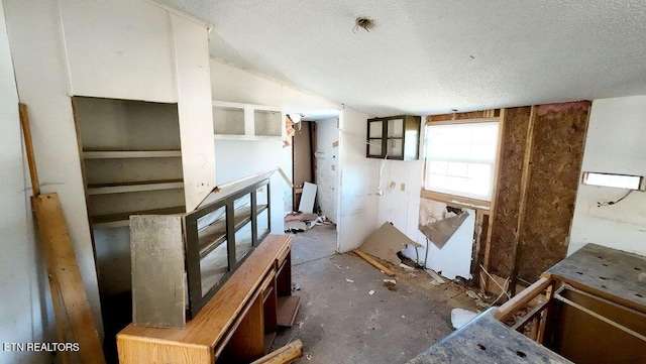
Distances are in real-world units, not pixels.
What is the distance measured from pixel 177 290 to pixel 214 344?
12.3 inches

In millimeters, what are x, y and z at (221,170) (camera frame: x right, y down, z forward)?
(-1171, -128, 2846)

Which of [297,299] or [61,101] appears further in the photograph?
[297,299]

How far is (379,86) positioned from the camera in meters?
2.48

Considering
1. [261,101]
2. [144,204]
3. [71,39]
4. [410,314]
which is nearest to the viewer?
[71,39]

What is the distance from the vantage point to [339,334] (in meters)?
2.27

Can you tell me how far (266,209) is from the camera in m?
2.74

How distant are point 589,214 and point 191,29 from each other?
348cm

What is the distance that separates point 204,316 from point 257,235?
1.05m

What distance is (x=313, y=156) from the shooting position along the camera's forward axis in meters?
6.03

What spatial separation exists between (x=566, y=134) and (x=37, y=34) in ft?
12.6

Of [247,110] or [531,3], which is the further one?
[247,110]

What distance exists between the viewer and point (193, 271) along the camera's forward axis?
129cm

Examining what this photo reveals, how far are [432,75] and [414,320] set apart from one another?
2.29 meters

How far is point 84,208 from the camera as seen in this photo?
1.47 m

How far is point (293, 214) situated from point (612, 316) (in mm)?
4886

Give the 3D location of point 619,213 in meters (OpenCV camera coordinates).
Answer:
(2.35, 0.25, 1.96)

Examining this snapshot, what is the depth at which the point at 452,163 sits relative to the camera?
3.18m

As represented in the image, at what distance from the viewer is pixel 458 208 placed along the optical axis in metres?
3.09

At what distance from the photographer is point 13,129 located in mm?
1222

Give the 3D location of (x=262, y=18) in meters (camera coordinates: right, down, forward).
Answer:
(-0.40, -1.08, 1.64)

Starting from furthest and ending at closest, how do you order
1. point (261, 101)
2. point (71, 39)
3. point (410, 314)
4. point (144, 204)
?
point (261, 101)
point (410, 314)
point (144, 204)
point (71, 39)

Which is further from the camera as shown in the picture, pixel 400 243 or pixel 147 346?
pixel 400 243
